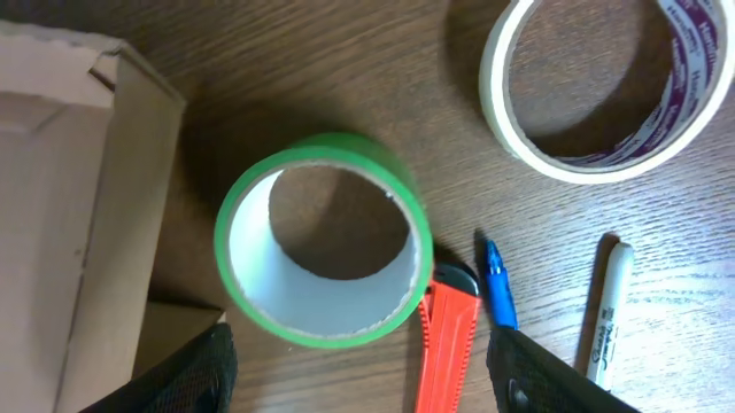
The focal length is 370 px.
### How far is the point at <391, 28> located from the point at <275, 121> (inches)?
2.8 inches

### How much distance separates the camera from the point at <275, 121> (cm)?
18.7 centimetres

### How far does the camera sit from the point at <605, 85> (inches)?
6.7 inches

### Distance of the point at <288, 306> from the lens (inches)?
6.9 inches

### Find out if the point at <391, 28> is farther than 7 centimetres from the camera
yes

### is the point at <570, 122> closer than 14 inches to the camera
yes

